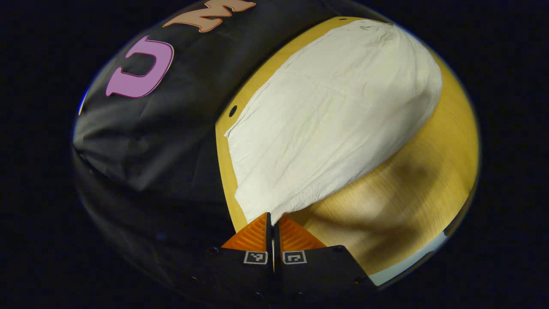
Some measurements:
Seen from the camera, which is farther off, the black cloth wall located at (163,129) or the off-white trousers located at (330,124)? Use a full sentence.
Checking the black cloth wall located at (163,129) against the off-white trousers located at (330,124), the farther from the camera turns out to be the black cloth wall.
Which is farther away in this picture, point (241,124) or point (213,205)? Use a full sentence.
Of point (241,124) and point (213,205), the one sitting further away is point (213,205).
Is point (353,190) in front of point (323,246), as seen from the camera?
No
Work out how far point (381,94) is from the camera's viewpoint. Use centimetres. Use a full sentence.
Looking through the camera, point (381,94) is about 11.7 centimetres away.
